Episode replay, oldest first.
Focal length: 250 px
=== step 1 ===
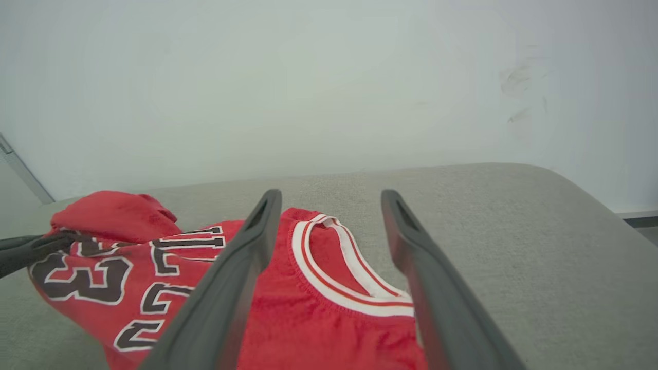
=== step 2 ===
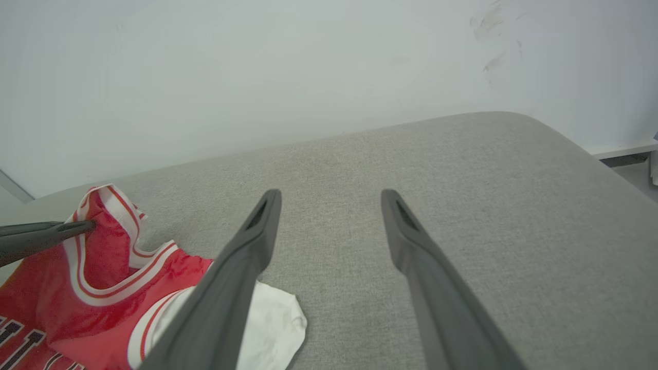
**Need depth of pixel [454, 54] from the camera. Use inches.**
about 20.5 inches

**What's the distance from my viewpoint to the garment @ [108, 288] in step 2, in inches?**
about 9.2 inches

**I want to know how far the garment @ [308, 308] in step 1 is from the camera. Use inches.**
about 8.9 inches

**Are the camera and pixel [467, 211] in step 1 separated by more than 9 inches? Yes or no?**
yes

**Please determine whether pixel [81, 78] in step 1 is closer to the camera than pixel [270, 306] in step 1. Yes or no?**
no

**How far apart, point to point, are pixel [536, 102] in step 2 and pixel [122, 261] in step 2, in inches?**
about 32.7 inches

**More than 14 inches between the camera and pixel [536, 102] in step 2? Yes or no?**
yes

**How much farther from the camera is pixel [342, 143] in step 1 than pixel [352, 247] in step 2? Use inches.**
14.3 inches

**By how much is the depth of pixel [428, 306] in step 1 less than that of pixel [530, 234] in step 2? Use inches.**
6.5 inches

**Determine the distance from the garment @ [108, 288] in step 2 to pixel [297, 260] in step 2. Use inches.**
about 7.3 inches

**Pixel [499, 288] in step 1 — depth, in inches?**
about 9.2 inches

